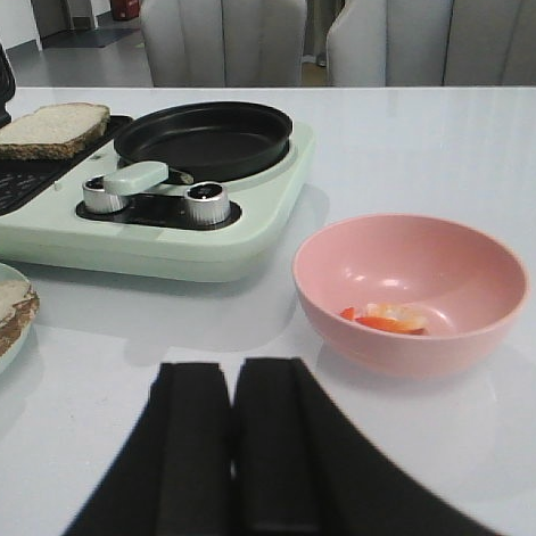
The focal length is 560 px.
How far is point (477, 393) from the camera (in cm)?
32.5
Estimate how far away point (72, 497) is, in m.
0.290
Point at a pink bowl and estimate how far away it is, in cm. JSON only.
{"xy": [433, 265], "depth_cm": 38.1}
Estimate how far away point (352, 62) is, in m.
1.194
